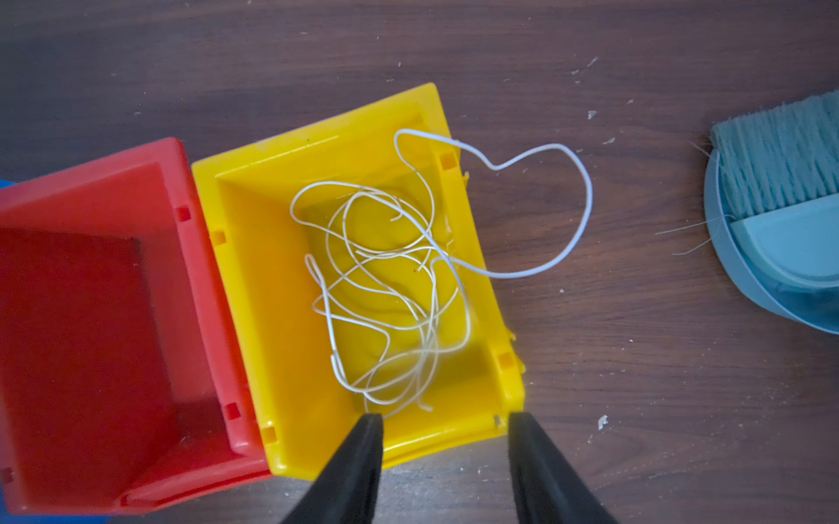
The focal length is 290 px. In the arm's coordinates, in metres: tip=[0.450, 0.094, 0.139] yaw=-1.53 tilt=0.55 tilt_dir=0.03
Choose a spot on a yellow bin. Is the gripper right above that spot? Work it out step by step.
Yellow bin: pixel (249, 180)
Spot straight below the gripper: (433, 354)
Error right in the image ≈ -0.094 m
Error up in the image ≈ 0.094 m
Image right, in the arm's axes = (cos(yaw), sin(yaw)) = (cos(-1.53), sin(-1.53)) = (0.041, -0.999)
Image up, in the arm's axes = (-sin(yaw), cos(yaw)) = (0.999, 0.041)
Move = error right * image right + error up * image up = -0.094 * (0.041, -0.999) + 0.094 * (0.999, 0.041) = (0.090, 0.098) m
Target = tip + move = (0.450, 0.094) + (0.090, 0.098) = (0.540, 0.192) m
Length of the move = sqrt(0.090^2 + 0.098^2) = 0.133 m
Lined up (within 0.02 m)? 0.133 >= 0.02, so no
